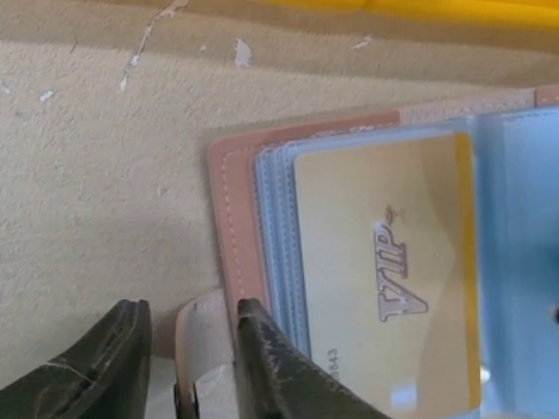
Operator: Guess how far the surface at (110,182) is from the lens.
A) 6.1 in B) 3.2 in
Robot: A) 6.1 in
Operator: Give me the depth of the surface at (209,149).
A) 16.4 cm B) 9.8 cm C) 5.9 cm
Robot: A) 16.4 cm
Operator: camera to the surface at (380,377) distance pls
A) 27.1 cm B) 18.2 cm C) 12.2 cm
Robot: B) 18.2 cm
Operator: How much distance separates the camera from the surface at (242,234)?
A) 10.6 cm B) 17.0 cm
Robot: B) 17.0 cm
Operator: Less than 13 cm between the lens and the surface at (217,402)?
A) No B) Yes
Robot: A) No
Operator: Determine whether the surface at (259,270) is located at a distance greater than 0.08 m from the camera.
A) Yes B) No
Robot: A) Yes
